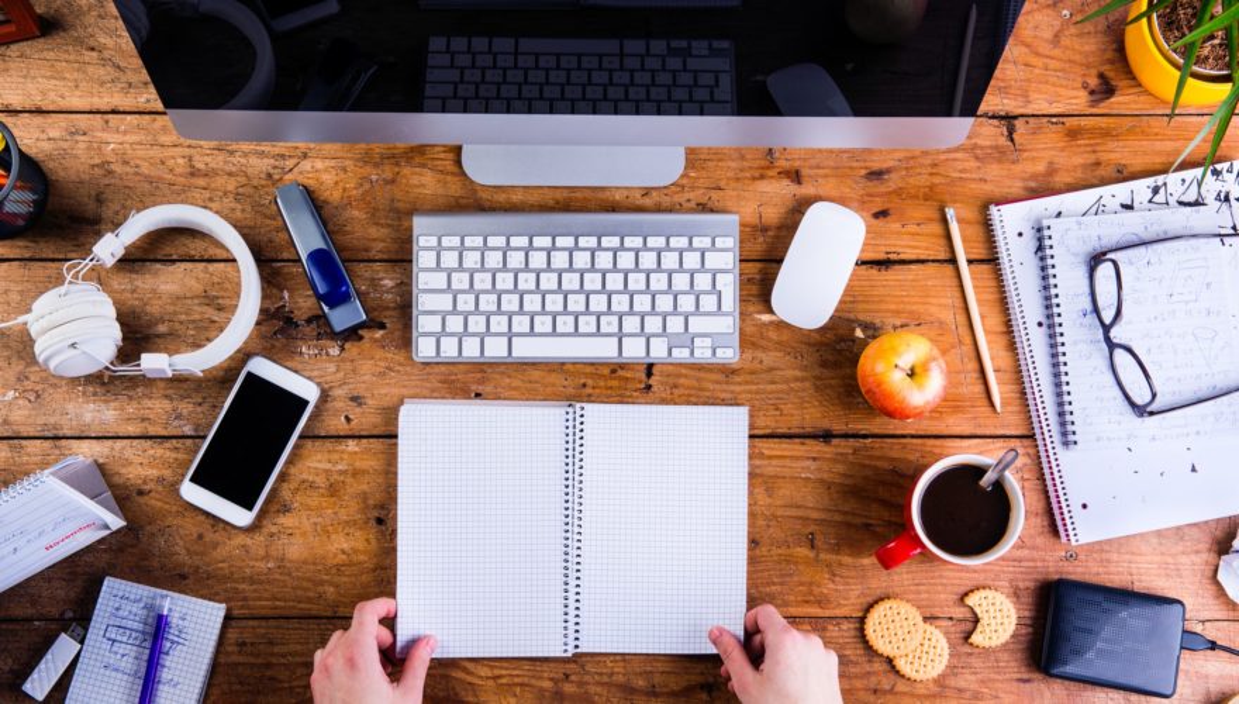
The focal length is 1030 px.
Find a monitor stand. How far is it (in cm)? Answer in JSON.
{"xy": [573, 164], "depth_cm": 89.7}
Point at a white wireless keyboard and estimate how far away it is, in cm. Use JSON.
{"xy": [573, 286], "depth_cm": 88.1}
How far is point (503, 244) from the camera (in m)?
0.880
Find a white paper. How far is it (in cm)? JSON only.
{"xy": [662, 525], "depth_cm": 87.5}
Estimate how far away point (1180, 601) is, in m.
0.874
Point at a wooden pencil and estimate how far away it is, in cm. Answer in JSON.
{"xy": [973, 310], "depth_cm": 90.2}
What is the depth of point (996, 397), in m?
0.896
